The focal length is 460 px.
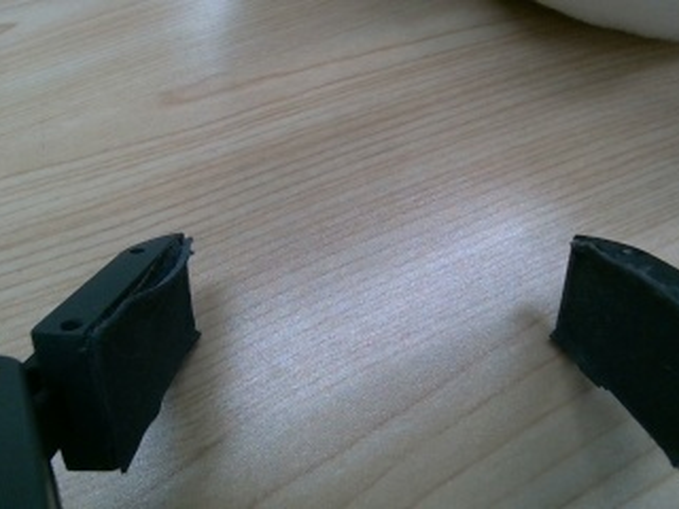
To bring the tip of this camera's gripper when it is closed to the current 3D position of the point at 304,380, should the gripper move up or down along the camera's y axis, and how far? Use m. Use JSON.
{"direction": "down", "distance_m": 0.025}

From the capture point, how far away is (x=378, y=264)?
4.31 inches

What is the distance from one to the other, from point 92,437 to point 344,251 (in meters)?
0.066

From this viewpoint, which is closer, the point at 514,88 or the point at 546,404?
the point at 546,404

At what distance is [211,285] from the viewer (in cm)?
10.7

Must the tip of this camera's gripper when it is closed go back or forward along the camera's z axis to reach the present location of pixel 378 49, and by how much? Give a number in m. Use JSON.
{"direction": "forward", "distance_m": 0.029}

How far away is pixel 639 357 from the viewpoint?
7.2 cm

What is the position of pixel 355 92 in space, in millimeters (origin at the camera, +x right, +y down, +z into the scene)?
(5, -47, 133)

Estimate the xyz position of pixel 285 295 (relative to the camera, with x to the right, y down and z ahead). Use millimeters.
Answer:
(-13, 9, 106)

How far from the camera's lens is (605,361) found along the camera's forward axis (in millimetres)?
79

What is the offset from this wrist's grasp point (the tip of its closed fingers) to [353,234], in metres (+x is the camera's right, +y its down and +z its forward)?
(-0.004, -0.007, 0.001)

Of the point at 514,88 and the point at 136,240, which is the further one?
the point at 514,88

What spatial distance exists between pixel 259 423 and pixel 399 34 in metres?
0.120

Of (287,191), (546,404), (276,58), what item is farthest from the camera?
(276,58)

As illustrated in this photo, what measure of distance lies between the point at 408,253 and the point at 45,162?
100mm

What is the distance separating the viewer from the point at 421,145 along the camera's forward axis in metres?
0.125

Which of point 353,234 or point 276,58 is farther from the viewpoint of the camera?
point 276,58

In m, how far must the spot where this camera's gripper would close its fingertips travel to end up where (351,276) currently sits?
0.007

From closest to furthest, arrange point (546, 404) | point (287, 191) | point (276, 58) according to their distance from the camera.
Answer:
point (546, 404) → point (287, 191) → point (276, 58)

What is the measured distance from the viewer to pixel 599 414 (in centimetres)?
9.5

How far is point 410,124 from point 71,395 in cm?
10.4

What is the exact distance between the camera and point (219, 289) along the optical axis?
0.106 meters

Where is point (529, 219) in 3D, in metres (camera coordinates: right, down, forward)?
(0.047, -0.009, 0.115)

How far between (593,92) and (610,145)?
19 millimetres

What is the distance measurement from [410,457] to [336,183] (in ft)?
0.219

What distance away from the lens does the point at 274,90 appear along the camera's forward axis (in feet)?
0.439

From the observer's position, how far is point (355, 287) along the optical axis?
10.7 centimetres
